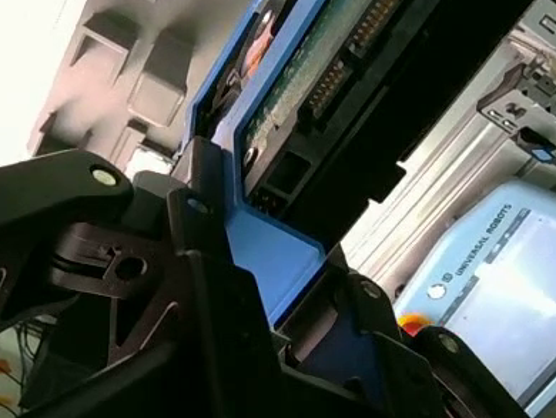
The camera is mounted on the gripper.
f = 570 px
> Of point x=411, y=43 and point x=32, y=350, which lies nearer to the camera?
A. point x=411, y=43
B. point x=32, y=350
A
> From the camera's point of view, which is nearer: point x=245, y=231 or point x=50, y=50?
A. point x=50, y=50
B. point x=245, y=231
B
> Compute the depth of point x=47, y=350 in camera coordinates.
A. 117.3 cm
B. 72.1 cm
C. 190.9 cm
A
